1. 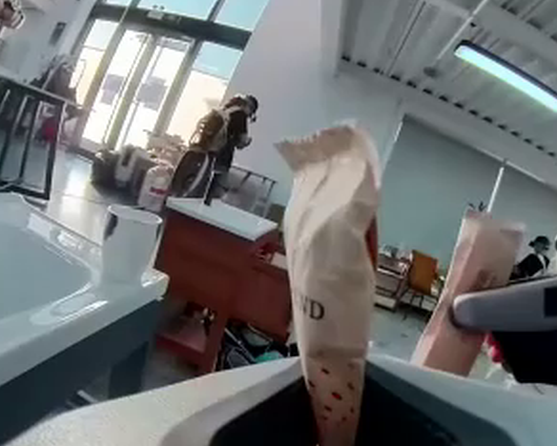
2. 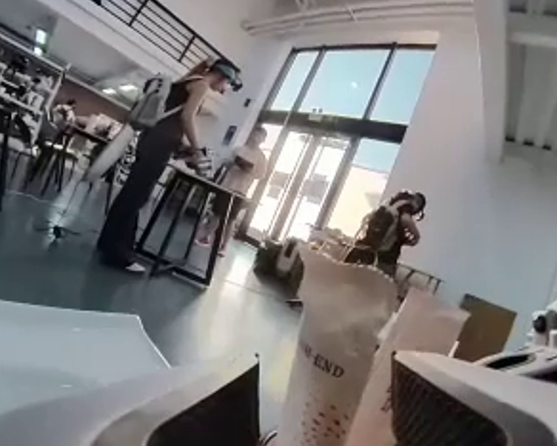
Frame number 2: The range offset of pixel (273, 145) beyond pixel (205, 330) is 3.89 meters.
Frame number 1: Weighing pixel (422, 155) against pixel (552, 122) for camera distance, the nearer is pixel (552, 122).
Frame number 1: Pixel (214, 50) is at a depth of 3.98 meters.
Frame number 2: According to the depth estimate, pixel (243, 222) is 5.35 meters from the camera.
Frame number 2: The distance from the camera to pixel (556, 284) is 2.10 meters.
